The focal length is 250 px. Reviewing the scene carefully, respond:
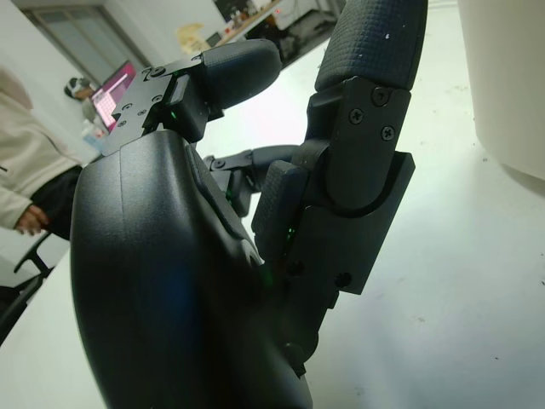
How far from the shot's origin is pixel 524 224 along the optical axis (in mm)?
111

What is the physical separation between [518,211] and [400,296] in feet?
0.221

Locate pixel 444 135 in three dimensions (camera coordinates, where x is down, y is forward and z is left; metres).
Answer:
(-0.044, 0.175, -0.124)

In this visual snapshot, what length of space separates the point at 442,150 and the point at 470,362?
12.6cm

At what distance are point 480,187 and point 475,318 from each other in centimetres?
7.1

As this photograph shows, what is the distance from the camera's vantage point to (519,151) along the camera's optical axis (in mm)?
106

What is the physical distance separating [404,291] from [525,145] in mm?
80

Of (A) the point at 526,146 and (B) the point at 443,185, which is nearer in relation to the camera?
(A) the point at 526,146

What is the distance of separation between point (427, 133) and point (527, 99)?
0.099 meters

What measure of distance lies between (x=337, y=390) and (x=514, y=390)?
63mm

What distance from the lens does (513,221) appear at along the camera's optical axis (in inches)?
4.49

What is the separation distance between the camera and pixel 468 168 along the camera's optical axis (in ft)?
0.480

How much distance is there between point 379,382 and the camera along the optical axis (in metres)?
0.103

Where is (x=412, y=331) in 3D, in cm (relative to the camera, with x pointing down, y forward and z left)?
(5.7, 10.8, -6.3)

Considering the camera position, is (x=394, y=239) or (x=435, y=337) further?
(x=394, y=239)

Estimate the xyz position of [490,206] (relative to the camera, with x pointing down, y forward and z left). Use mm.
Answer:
(4, 125, -112)

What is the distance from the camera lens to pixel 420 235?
0.446 feet

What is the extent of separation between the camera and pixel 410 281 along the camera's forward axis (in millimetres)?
123

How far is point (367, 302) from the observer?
5.03 inches

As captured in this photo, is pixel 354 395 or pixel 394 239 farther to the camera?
pixel 394 239

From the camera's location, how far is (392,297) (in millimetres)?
123
